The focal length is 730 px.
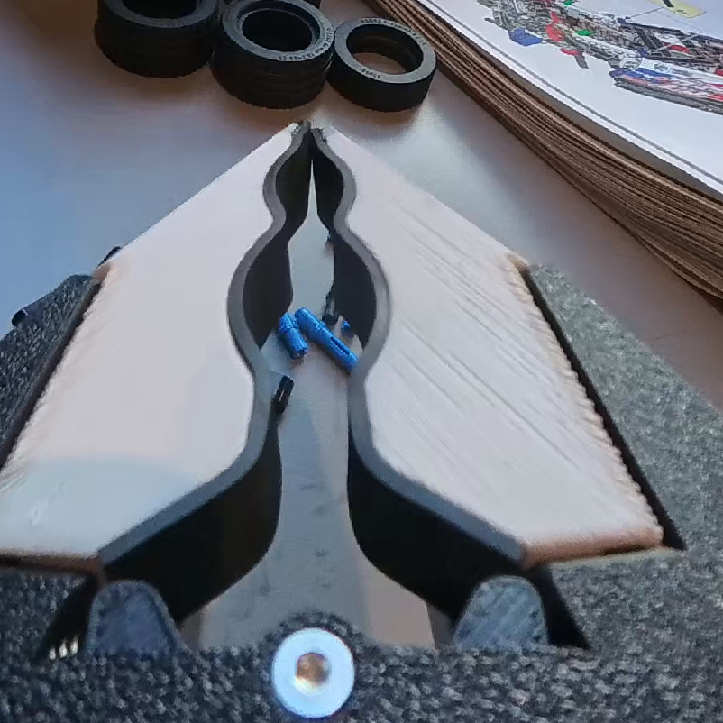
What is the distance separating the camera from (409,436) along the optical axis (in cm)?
7.8

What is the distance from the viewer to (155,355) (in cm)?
8.4

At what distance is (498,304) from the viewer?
93mm

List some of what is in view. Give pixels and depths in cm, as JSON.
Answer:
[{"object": "open instruction book", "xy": [718, 120], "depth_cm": 26.0}]

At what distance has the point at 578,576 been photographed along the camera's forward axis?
0.069 metres

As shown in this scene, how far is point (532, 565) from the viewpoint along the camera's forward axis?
69 mm

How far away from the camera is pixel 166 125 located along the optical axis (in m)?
0.235
